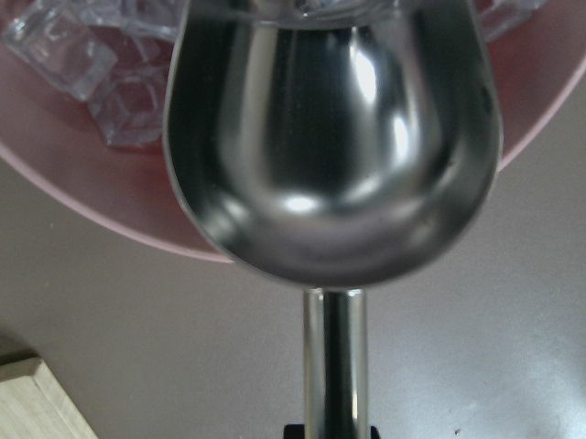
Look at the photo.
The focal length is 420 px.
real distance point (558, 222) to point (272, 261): 25.0 cm
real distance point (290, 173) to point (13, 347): 23.1 cm
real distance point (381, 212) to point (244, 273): 14.7 cm
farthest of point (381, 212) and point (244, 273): point (244, 273)
